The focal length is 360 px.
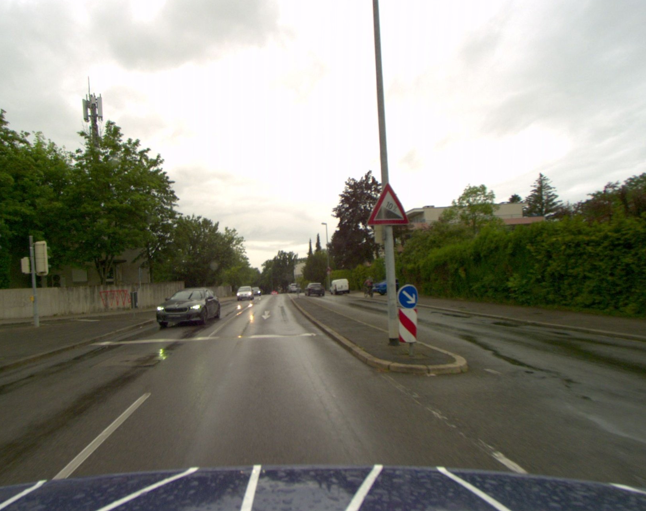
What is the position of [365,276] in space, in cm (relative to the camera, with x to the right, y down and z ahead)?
(437, 248, 4280)

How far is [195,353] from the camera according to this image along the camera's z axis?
26.7 feet

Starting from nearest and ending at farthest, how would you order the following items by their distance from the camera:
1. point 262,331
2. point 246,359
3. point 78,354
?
point 246,359 → point 78,354 → point 262,331

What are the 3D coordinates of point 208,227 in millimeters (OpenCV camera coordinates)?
(-18465, -4453, 54724)

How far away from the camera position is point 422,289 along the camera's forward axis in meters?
26.9

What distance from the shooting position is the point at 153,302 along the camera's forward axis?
27388 millimetres

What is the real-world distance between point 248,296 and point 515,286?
26.9m

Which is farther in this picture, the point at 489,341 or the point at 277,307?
the point at 277,307

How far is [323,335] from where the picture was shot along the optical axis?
35.2 ft

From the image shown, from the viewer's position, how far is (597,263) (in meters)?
13.5

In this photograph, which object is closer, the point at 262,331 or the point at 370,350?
the point at 370,350

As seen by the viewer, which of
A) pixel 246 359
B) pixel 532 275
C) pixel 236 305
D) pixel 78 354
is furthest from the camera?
pixel 236 305

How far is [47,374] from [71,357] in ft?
5.87

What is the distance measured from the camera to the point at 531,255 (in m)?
16.2

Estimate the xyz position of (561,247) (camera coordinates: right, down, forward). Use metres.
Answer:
(8.27, -0.20, 14.83)

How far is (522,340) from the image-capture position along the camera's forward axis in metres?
16.5

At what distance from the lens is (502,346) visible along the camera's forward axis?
18.0 metres

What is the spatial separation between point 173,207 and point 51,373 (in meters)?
25.9

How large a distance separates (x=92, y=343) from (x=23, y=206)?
1927 cm

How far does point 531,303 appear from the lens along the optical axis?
53.3ft

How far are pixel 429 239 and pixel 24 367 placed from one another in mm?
25621

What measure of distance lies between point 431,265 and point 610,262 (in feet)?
37.8

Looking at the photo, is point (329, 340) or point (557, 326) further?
point (557, 326)
